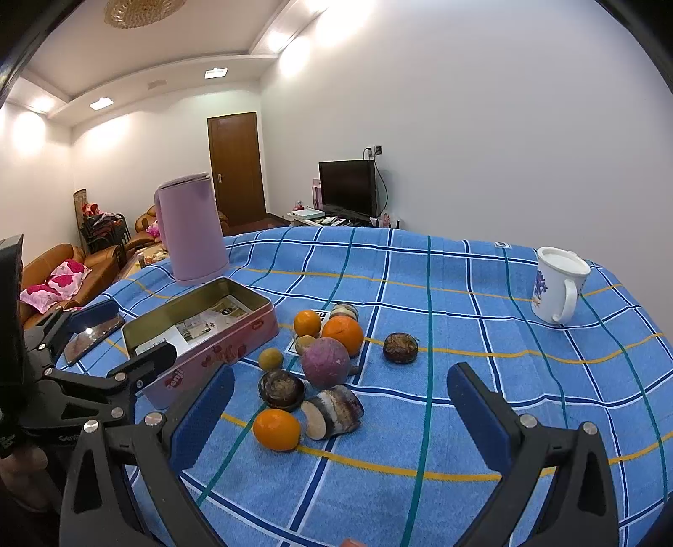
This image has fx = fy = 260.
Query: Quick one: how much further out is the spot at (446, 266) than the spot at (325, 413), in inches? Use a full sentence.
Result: Along the optical axis, the spot at (446, 266) is offset behind the spot at (325, 413) by 9.9 inches.
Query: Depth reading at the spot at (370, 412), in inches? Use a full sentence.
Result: Looking through the camera, the spot at (370, 412) is about 8.5 inches away.
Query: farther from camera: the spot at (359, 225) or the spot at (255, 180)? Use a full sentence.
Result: Given the spot at (359, 225) and the spot at (255, 180), the farther one from the lens is the spot at (255, 180).
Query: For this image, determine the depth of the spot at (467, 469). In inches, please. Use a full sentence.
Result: In this image, the depth of the spot at (467, 469) is roughly 6.0 inches.
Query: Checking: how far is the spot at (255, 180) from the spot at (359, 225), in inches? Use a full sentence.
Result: distance from the spot at (255, 180) to the spot at (359, 225) is roughly 120.9 inches
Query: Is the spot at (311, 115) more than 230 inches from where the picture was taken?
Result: Nope.
